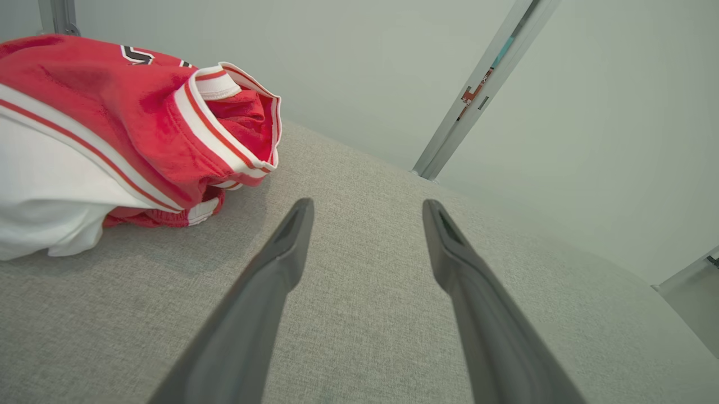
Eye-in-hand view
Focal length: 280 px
[INFO] the garment @ (112, 134)-pixel (219, 83) closer to camera: the garment @ (112, 134)
[INFO] larger camera distance pixel (233, 200) or pixel (174, 288): pixel (233, 200)
[INFO] pixel (657, 17) observed depth: 52.7 cm
[INFO] closer one (pixel (405, 124), pixel (432, 385)): pixel (432, 385)
[INFO] the garment @ (112, 134) to pixel (174, 288) straight line: 10.4 cm
[INFO] line length pixel (657, 17) to pixel (432, 385): 83.6 cm
